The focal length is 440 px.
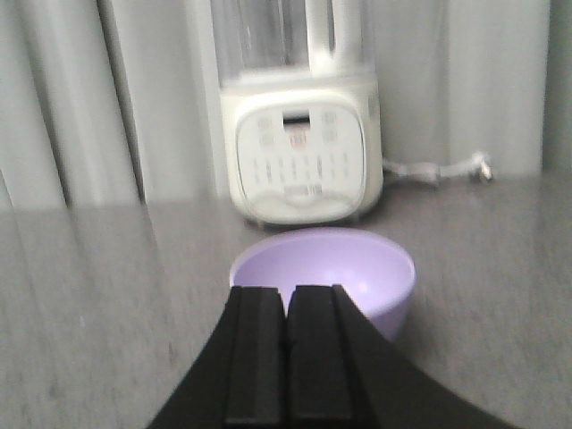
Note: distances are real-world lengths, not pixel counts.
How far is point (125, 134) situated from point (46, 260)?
26.3cm

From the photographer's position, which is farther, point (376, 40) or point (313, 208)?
point (376, 40)

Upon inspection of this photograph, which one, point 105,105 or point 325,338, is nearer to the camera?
point 325,338

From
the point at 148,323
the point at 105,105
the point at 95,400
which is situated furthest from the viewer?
the point at 105,105

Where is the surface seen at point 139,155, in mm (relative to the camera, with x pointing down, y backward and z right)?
(-72, -717, -240)

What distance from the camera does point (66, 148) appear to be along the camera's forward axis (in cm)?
75.1

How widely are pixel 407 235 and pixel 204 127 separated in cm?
37.7

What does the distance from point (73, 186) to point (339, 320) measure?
30.37 inches

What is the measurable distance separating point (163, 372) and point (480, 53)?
603 mm

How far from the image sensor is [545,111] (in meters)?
0.666

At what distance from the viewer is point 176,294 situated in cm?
42.5

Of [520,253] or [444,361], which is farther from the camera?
[520,253]

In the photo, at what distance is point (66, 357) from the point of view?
347 mm

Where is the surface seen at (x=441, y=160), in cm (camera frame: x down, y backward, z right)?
(-6.2, -69.4, 24.0)

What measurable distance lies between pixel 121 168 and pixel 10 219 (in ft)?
0.639

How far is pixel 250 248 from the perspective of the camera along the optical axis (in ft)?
1.681

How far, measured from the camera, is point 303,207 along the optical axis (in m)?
0.523

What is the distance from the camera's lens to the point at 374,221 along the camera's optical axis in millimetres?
556

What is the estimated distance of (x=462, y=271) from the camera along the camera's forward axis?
1.362 ft

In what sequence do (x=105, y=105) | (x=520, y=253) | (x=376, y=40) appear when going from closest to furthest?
(x=520, y=253), (x=376, y=40), (x=105, y=105)

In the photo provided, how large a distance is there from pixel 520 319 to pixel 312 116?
0.929ft

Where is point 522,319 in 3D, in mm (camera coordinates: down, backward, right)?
(90, -337, 177)

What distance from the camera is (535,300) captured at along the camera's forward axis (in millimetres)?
358
